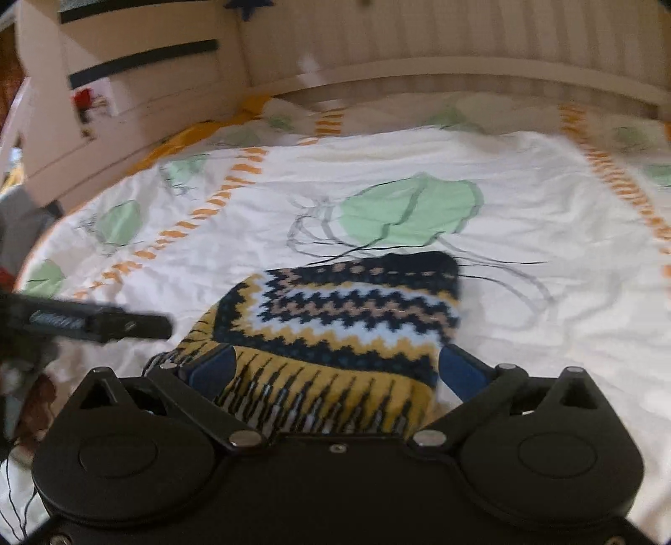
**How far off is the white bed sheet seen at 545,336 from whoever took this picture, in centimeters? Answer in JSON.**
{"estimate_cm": 21.6}

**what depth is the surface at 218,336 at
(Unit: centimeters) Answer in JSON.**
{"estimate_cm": 23.5}

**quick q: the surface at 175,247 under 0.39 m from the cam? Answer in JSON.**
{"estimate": false}

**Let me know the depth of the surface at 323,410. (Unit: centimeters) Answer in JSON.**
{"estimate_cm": 16.2}

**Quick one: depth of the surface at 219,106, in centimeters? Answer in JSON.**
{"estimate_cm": 116.9}

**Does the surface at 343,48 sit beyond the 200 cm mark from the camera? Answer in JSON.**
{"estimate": false}

